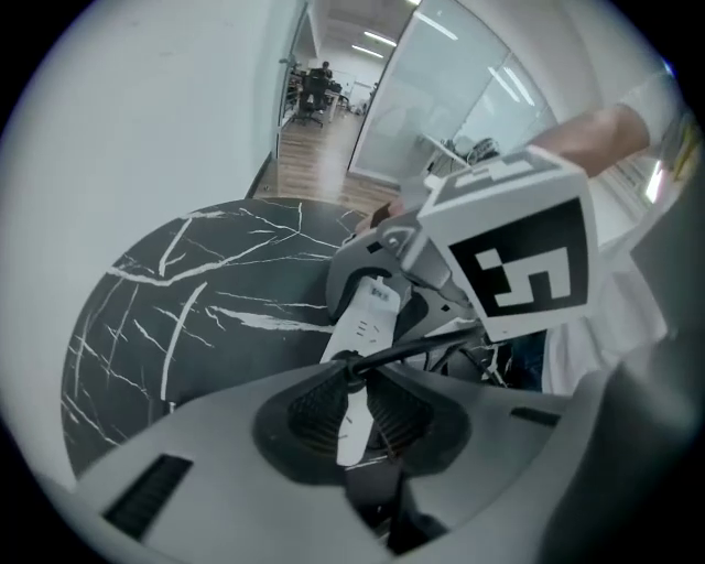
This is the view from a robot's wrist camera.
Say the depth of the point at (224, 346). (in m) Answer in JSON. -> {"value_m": 0.147}
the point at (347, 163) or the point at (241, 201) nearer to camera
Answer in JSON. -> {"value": "point at (241, 201)"}
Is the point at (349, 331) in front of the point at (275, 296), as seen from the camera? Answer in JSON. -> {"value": true}
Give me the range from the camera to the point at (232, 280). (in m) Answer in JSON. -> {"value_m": 0.185}
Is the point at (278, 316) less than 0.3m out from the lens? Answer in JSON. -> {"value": true}
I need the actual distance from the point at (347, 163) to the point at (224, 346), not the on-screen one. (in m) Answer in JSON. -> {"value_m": 2.478}
